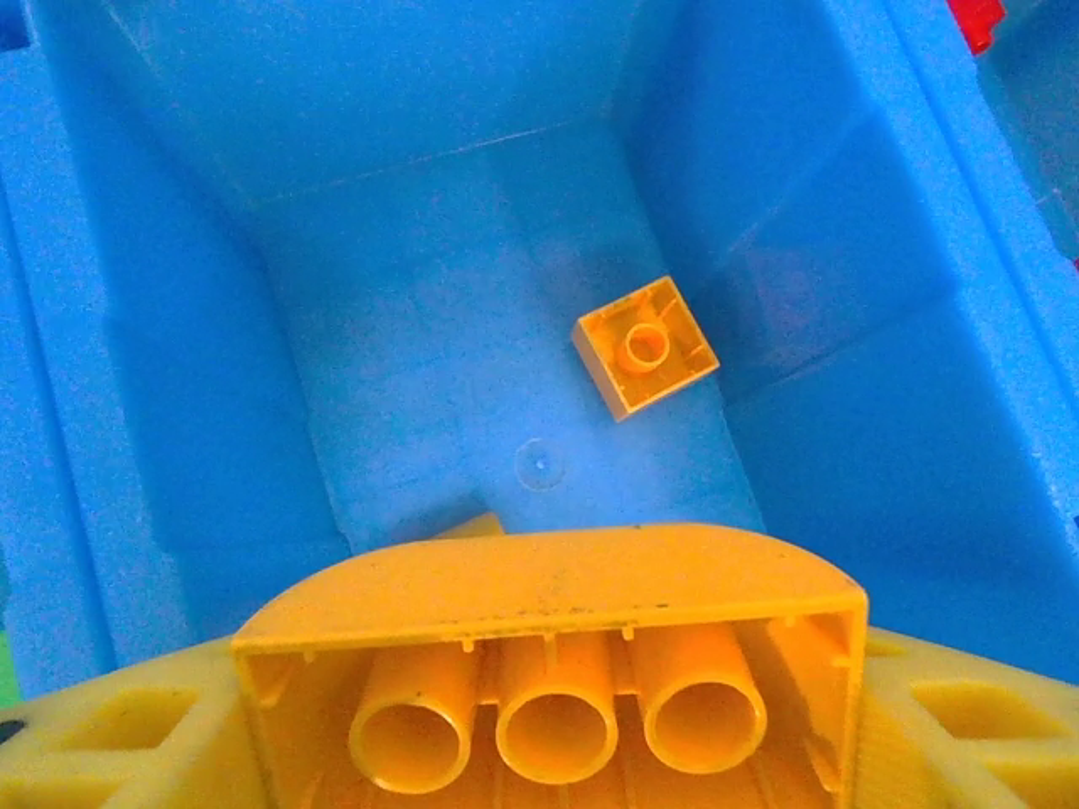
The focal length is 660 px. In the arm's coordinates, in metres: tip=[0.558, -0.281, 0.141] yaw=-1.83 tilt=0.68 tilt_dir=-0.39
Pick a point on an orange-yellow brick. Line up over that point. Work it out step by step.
Orange-yellow brick: at (548, 649)
Where the gripper would land: (557, 654)
Offset right in the image ≈ -0.003 m
Offset up in the image ≈ 0.003 m
Image right, in the arm's axes = (cos(yaw), sin(yaw)) = (cos(-1.83), sin(-1.83)) = (-0.256, -0.967)
Image up, in the arm's axes = (-sin(yaw), cos(yaw)) = (0.967, -0.256)
Move = offset right * image right + offset up * image up = -0.003 * (-0.256, -0.967) + 0.003 * (0.967, -0.256) = (0.004, 0.002) m
Target = tip + move = (0.558, -0.281) + (0.004, 0.002) = (0.562, -0.279) m
Length of the move = sqrt(0.004^2 + 0.002^2) = 0.004 m
Lined up before the move (within 0.02 m)? 0.004 < 0.02, so yes
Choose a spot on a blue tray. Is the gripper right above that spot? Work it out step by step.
Blue tray: at (169, 337)
Where the gripper would land: (557, 654)
Offset right in the image ≈ -0.067 m
Offset up in the image ≈ 0.051 m
Image right, in the arm's axes = (cos(yaw), sin(yaw)) = (cos(-1.83), sin(-1.83)) = (-0.256, -0.967)
Image up, in the arm's axes = (-sin(yaw), cos(yaw)) = (0.967, -0.256)
Move = offset right * image right + offset up * image up = -0.067 * (-0.256, -0.967) + 0.051 * (0.967, -0.256) = (0.066, 0.052) m
Target = tip + move = (0.558, -0.281) + (0.066, 0.052) = (0.624, -0.229) m
Length of the move = sqrt(0.066^2 + 0.052^2) = 0.084 m
Lined up (within 0.02 m)? 0.084 >= 0.02, so no
